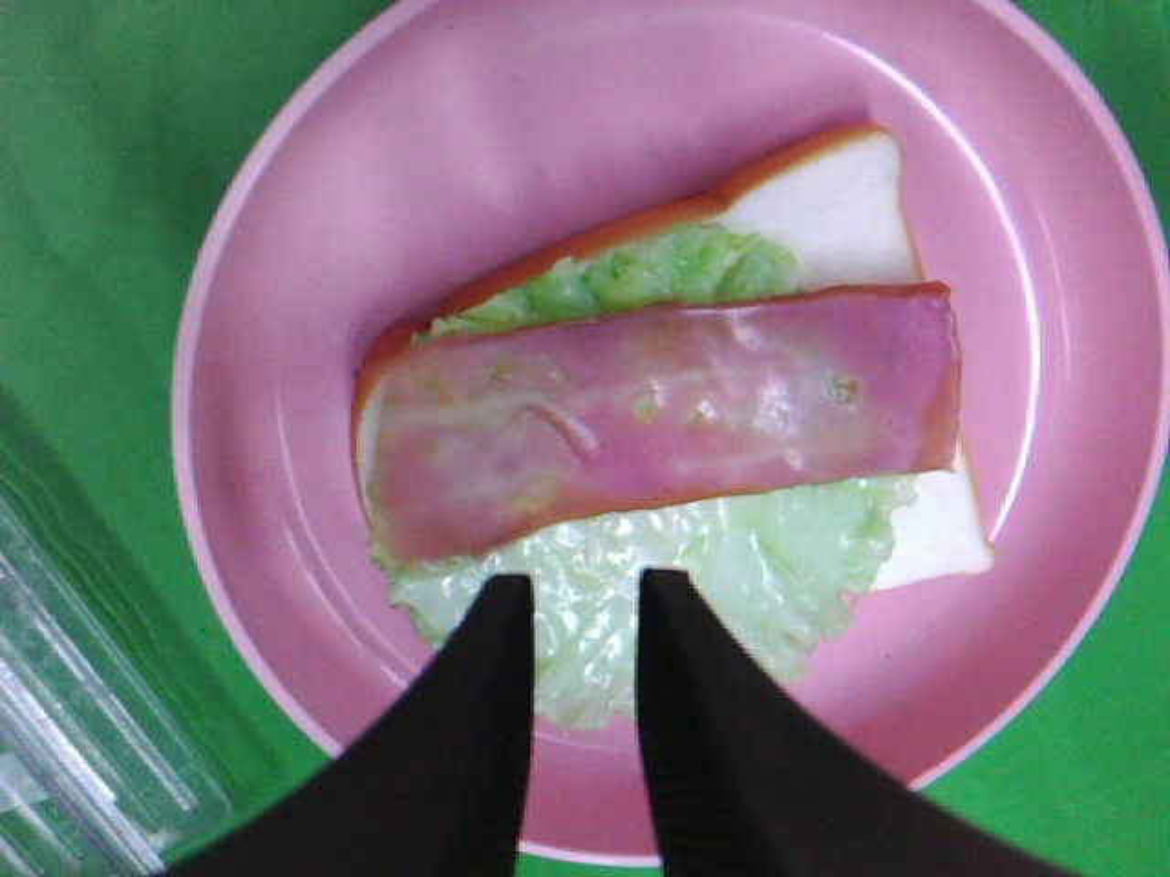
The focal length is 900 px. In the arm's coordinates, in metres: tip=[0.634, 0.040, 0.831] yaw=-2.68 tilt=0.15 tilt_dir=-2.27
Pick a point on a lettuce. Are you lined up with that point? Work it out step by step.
Lettuce: at (732, 558)
Where the gripper would land: (531, 457)
Error right in the picture: about 0.045 m
Error up in the picture: about -0.026 m
Picture right, in the arm's axes = (cos(yaw), sin(yaw)) = (cos(-2.68), sin(-2.68)) = (-0.895, -0.445)
Picture up, in the arm's axes = (-sin(yaw), cos(yaw)) = (0.445, -0.895)
Move = error right * picture right + error up * picture up = 0.045 * (-0.895, -0.445) + (-0.026) * (0.445, -0.895) = (-0.052, 0.003) m
Goal = tip + move = (0.634, 0.040) + (-0.052, 0.003) = (0.582, 0.043) m
Distance to move = sqrt((-0.052)^2 + 0.003^2) = 0.052 m
Lined up (within 0.02 m)? 0.052 >= 0.02, so no
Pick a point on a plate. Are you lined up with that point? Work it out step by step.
Plate: at (551, 128)
Where the gripper would land: (531, 457)
Error right in the picture: about 0.006 m
Error up in the picture: about 0.064 m
Picture right, in the arm's axes = (cos(yaw), sin(yaw)) = (cos(-2.68), sin(-2.68)) = (-0.895, -0.445)
Picture up, in the arm's axes = (-sin(yaw), cos(yaw)) = (0.445, -0.895)
Move = error right * picture right + error up * picture up = 0.006 * (-0.895, -0.445) + 0.064 * (0.445, -0.895) = (0.023, -0.060) m
Goal = tip + move = (0.634, 0.040) + (0.023, -0.060) = (0.657, -0.020) m
Distance to move = sqrt(0.023^2 + (-0.060)^2) = 0.064 m
Lined up (within 0.02 m)? 0.064 >= 0.02, so no
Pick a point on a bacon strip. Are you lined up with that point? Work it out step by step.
Bacon strip: at (668, 421)
Where the gripper would land: (531, 457)
Error right in the picture: about 0.028 m
Error up in the picture: about 0.007 m
Picture right, in the arm's axes = (cos(yaw), sin(yaw)) = (cos(-2.68), sin(-2.68)) = (-0.895, -0.445)
Picture up, in the arm's axes = (-sin(yaw), cos(yaw)) = (0.445, -0.895)
Move = error right * picture right + error up * picture up = 0.028 * (-0.895, -0.445) + 0.007 * (0.445, -0.895) = (-0.022, -0.019) m
Goal = tip + move = (0.634, 0.040) + (-0.022, -0.019) = (0.612, 0.021) m
Distance to move = sqrt((-0.022)^2 + (-0.019)^2) = 0.029 m
Lined up (within 0.02 m)? 0.029 >= 0.02, so no
